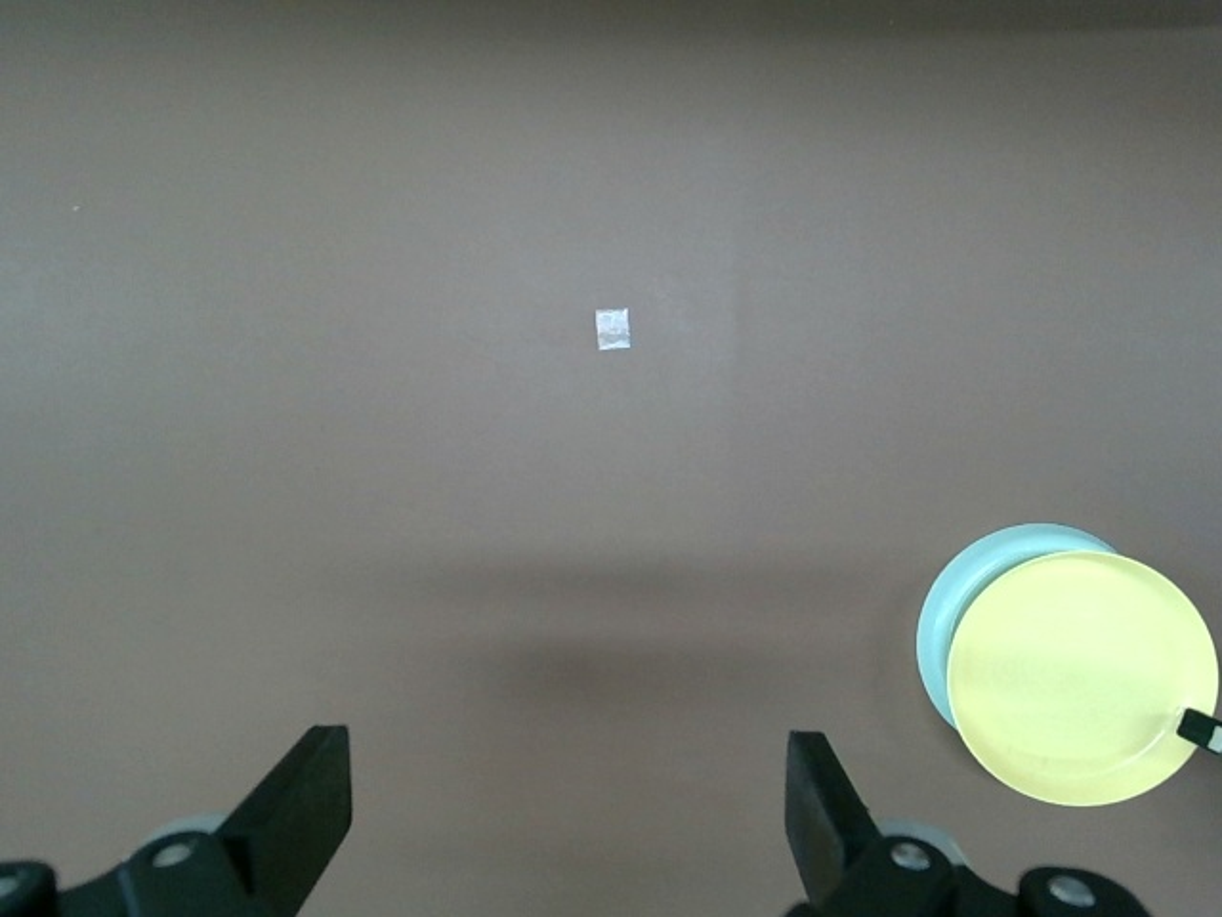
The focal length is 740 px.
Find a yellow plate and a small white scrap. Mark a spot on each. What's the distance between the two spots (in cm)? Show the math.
Yellow plate: pixel (1079, 654), depth ≈ 47.1 cm
Small white scrap: pixel (608, 319), depth ≈ 55.0 cm
Offset across the image ≈ 38.0 cm
Depth offset = 55.0 - 47.1 = 7.9 cm
Distance = √(offset across the image² + depth offset²) = √(38.0² + 7.9²) = 38.8 cm
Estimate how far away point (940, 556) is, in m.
0.559
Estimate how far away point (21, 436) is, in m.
0.572
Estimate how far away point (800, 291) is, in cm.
54.5
